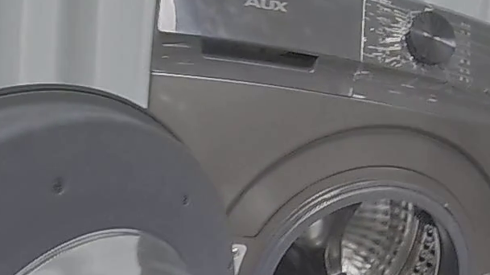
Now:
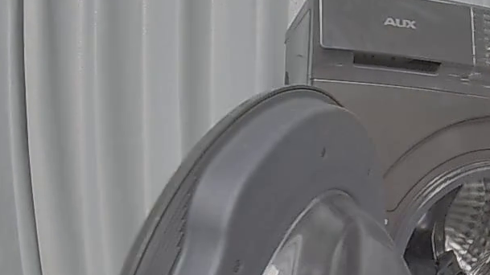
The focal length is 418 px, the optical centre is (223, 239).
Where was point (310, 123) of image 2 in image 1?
[20, 144]
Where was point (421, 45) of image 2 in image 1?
[293, 33]
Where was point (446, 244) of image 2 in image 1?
[343, 264]
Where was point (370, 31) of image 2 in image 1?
[226, 14]
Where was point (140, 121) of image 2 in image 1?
hidden
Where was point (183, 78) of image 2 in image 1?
[60, 67]
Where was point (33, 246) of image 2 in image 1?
out of view
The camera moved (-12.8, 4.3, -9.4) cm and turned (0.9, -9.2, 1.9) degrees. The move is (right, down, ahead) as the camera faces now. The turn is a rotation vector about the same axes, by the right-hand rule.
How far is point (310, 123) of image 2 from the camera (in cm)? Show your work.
Same point in image 1: (20, 144)
Lens distortion: too large to triangulate
Depth ≈ 28.7 cm
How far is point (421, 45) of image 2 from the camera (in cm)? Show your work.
Same point in image 1: (293, 33)
Lens distortion: too large to triangulate
Depth ≈ 48.0 cm
